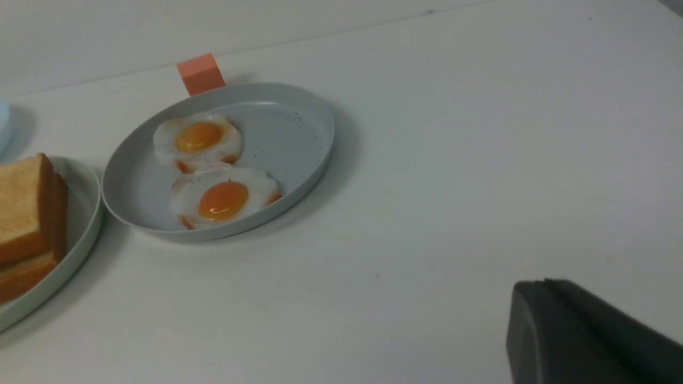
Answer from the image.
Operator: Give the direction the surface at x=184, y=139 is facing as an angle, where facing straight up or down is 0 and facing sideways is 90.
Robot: 8 degrees
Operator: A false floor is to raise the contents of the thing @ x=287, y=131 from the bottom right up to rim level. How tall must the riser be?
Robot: 0.6 inches
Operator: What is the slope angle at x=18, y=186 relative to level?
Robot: 5 degrees
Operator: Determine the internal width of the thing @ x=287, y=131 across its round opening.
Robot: 7.0 inches
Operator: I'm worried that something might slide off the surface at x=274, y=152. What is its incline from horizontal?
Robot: 1 degree
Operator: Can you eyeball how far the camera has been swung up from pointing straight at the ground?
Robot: 47 degrees
